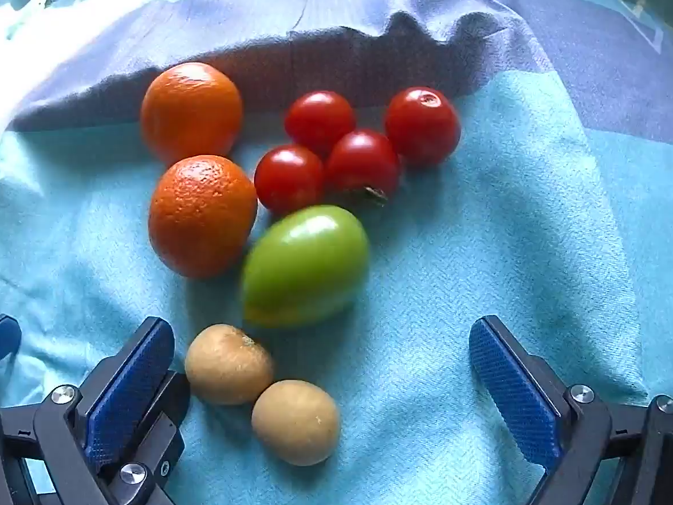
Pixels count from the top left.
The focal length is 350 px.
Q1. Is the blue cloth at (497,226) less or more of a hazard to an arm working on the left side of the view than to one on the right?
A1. Less

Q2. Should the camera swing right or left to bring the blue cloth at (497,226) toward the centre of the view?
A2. Right

